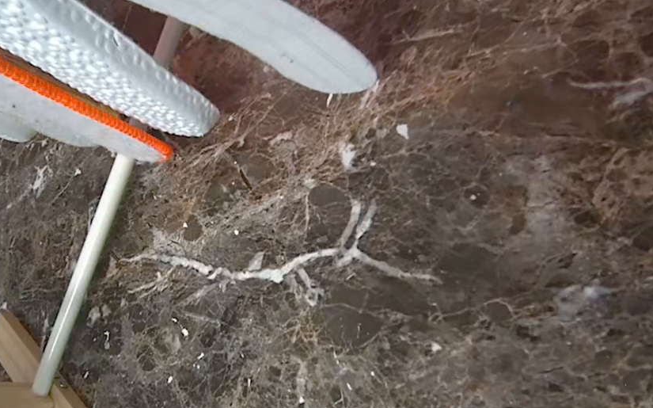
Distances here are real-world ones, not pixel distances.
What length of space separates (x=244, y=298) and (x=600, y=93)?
0.189m

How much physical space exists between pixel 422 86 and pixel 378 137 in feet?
0.097

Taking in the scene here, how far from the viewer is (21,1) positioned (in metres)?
0.181

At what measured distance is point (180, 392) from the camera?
1.006ft

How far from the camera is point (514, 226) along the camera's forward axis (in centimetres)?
23.2

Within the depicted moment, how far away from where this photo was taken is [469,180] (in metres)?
0.246

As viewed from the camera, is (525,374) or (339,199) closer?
(525,374)

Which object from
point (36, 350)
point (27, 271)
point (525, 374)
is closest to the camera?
point (525, 374)

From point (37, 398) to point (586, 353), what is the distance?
0.344 m

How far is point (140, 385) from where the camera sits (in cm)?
32.7

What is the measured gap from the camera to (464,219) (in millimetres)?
243

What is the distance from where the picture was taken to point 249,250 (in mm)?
304

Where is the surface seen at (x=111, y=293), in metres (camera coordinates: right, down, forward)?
(-0.158, 0.061, 0.364)

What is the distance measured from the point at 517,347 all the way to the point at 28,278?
15.65 inches

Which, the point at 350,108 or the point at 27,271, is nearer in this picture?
the point at 350,108

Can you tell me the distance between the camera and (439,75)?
26.6 cm

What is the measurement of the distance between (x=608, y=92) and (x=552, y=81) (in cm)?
2.1

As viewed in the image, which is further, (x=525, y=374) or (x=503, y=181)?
(x=503, y=181)

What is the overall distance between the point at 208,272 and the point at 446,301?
14.6 centimetres

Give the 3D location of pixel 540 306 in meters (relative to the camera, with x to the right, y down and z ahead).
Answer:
(0.080, 0.038, 0.220)

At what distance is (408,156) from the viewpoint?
0.866 feet

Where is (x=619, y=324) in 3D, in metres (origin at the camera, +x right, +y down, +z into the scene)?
(0.101, 0.041, 0.207)

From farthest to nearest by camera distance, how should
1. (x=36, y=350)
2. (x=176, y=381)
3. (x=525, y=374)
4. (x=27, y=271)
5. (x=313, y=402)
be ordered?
(x=27, y=271)
(x=36, y=350)
(x=176, y=381)
(x=313, y=402)
(x=525, y=374)
